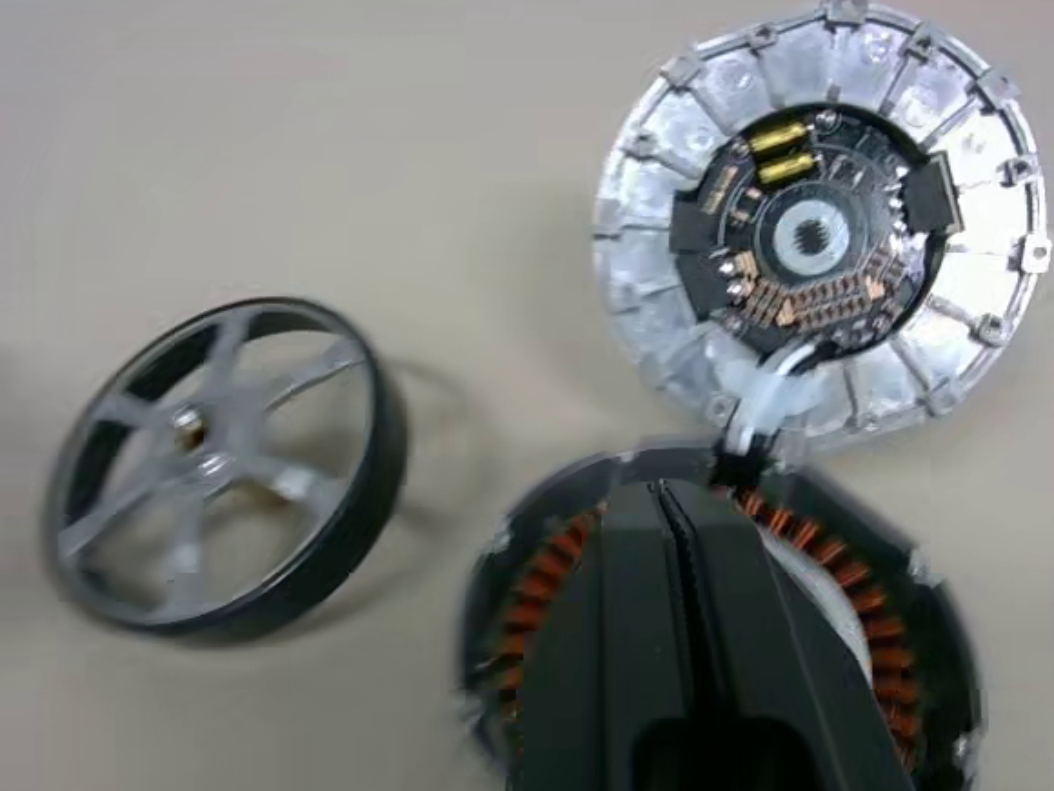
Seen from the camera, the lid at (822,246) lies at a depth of 14.7 cm.
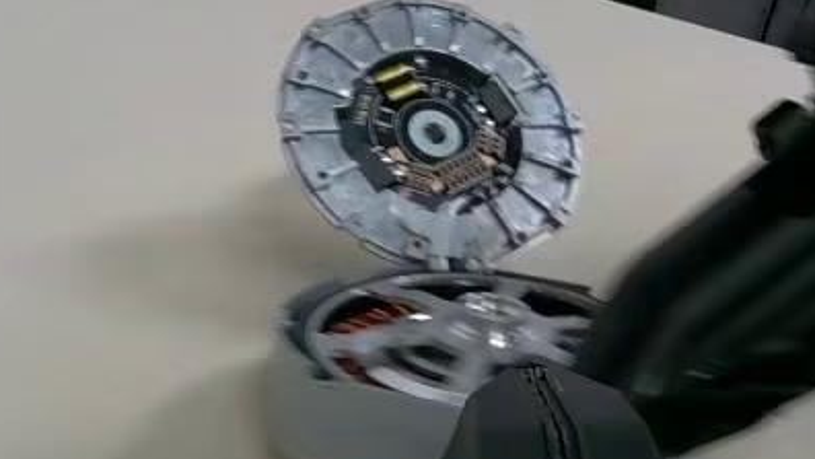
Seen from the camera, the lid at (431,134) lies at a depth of 23.6 cm.
